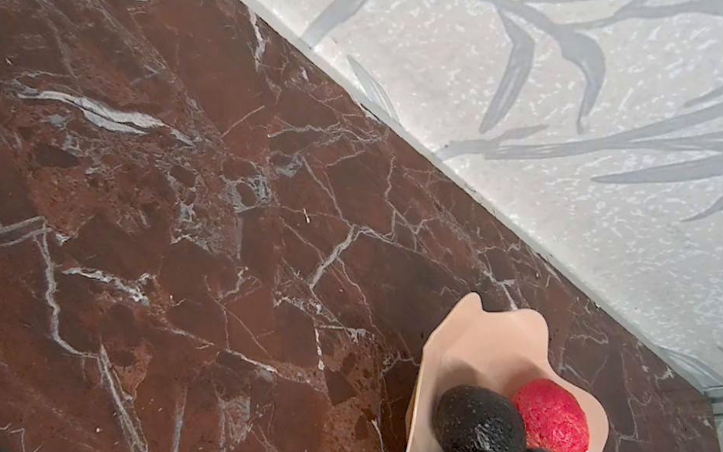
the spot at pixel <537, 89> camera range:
55.5 cm.
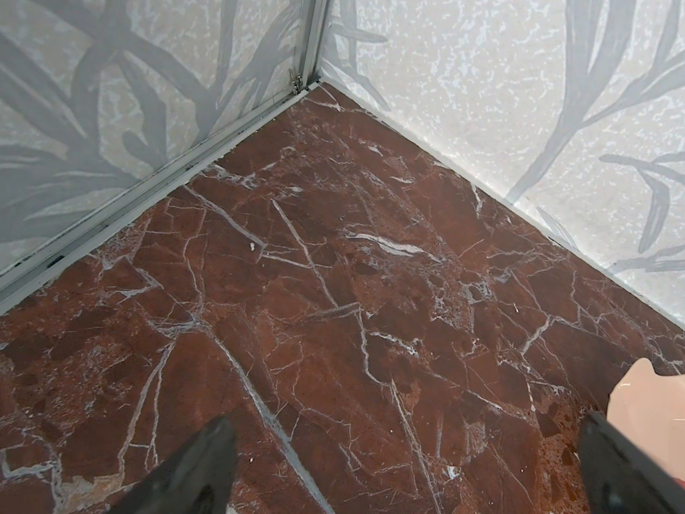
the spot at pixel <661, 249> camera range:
47.9 cm.
